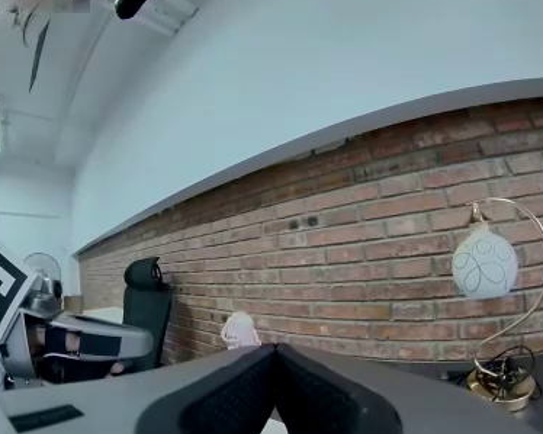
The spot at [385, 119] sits 53 centimetres from the camera.
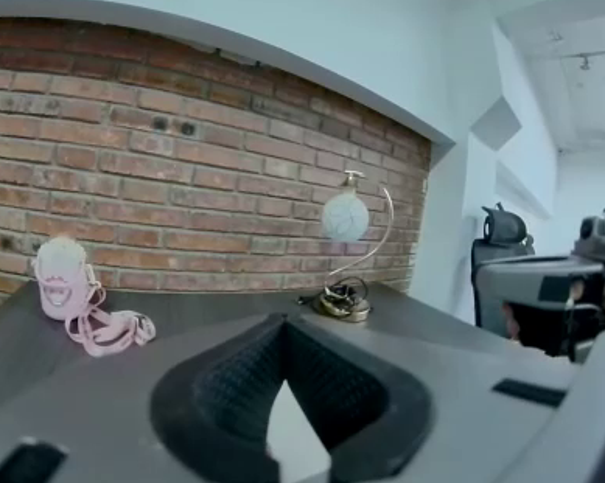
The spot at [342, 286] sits 74 centimetres from the camera.
